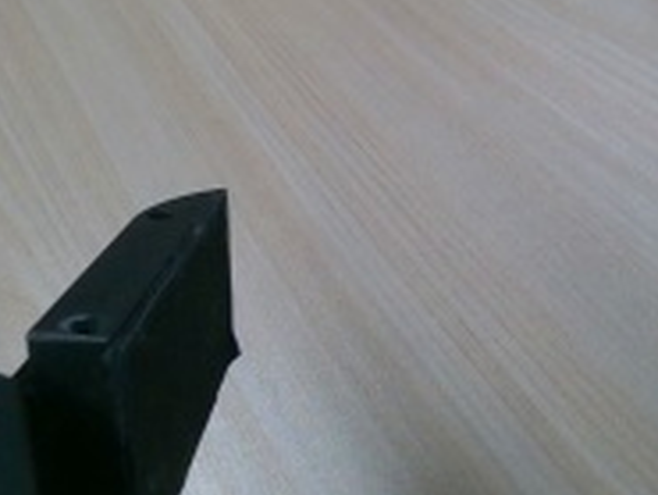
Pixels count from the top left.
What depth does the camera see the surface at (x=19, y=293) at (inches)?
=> ~7.3 in
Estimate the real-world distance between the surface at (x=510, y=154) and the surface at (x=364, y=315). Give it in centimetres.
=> ~4.9 cm
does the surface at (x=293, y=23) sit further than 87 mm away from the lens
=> yes
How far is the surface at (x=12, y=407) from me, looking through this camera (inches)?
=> ~2.6 in
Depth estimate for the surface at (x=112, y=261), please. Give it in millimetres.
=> ~82 mm
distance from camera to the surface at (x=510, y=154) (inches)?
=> ~6.7 in
